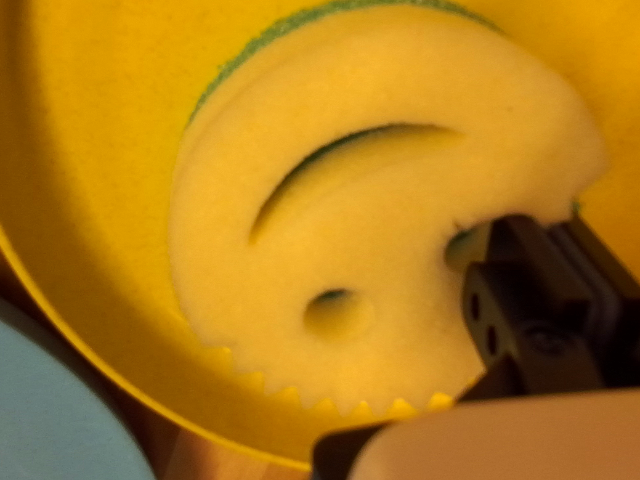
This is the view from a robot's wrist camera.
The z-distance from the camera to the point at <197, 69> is 0.162 m.
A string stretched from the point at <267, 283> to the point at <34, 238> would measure 0.061 m.
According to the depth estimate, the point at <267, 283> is 0.154 m from the camera.
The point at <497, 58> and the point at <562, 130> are 0.022 m apart.
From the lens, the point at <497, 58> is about 0.136 m away.
